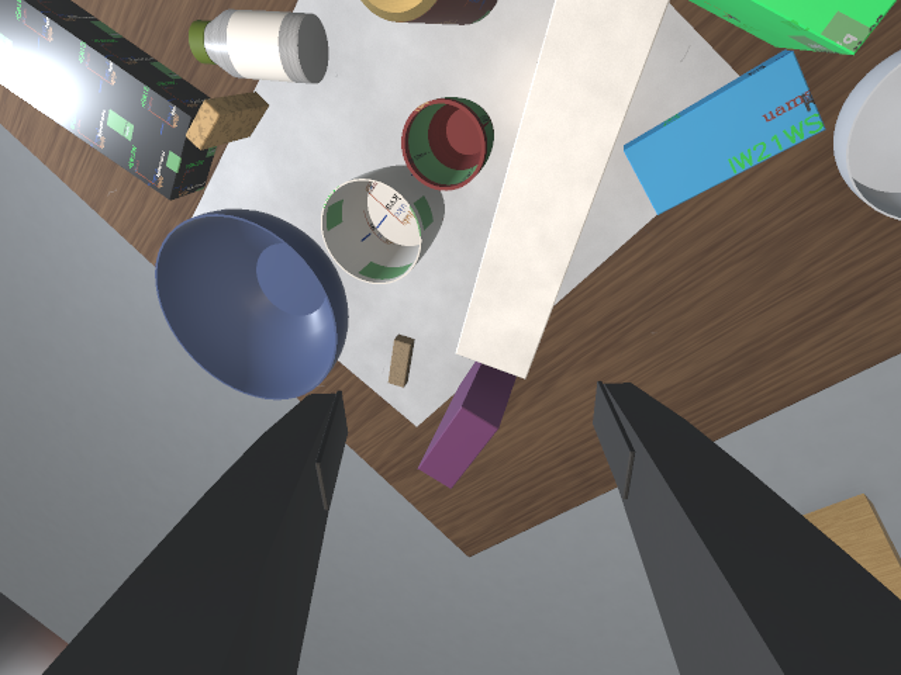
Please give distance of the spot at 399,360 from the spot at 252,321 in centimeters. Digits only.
15.6
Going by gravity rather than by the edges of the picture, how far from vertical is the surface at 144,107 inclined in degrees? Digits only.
90
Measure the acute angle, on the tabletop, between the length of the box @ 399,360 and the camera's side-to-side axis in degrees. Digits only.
80
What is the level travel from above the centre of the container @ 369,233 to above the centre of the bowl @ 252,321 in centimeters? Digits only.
14.8
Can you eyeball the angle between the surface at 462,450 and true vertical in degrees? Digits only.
90
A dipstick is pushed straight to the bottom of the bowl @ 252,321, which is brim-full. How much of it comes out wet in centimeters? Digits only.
7.6
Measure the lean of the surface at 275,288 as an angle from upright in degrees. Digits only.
90
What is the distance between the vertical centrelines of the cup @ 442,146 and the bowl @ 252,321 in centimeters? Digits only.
22.8
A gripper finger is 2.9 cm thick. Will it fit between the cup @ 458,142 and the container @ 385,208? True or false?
False
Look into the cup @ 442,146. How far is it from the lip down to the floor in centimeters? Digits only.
6.6
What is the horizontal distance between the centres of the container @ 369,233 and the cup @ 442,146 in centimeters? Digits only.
8.3
